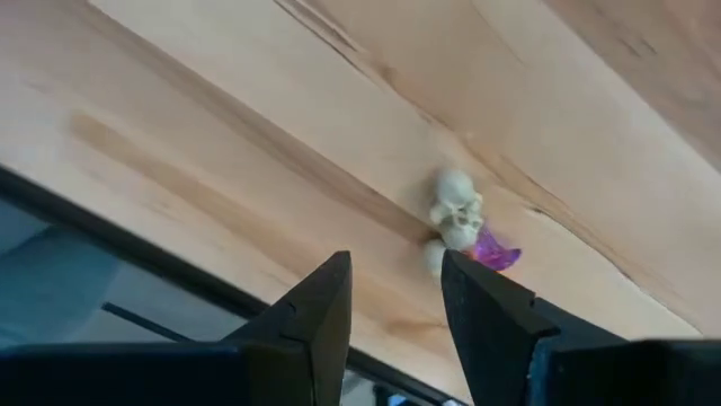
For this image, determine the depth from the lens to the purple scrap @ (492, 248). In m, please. 0.164 metres
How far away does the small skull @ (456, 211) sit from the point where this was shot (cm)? 15.4 centimetres
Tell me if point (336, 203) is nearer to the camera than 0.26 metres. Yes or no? yes
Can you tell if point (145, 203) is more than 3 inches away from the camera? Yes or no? yes
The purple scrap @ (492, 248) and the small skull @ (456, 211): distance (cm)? 2.7 centimetres
